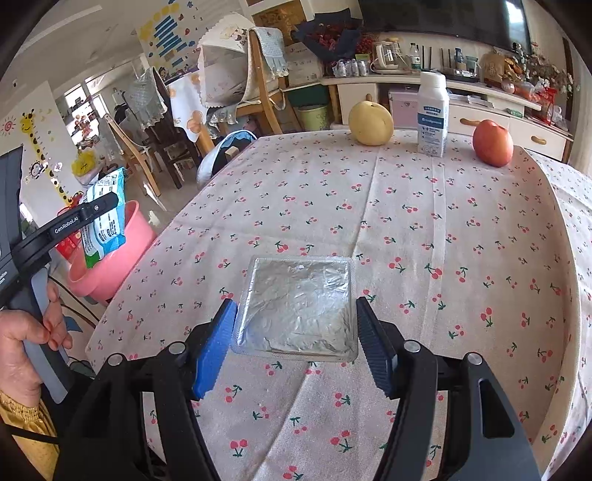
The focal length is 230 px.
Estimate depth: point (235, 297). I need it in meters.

It's roughly 0.210 meters from the lens.

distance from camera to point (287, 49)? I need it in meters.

1.157 meters.

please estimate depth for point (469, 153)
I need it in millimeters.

The camera is 281 millimeters from point (469, 153).

